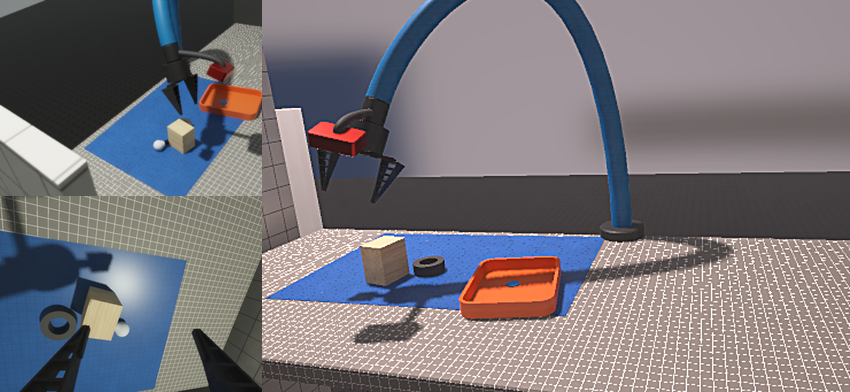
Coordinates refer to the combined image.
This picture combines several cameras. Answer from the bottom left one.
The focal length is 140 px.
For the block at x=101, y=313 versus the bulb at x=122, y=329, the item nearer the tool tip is the block.
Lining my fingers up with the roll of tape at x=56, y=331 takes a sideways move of 0.137 m to the left.
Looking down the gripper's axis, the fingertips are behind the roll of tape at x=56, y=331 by 0.071 m.
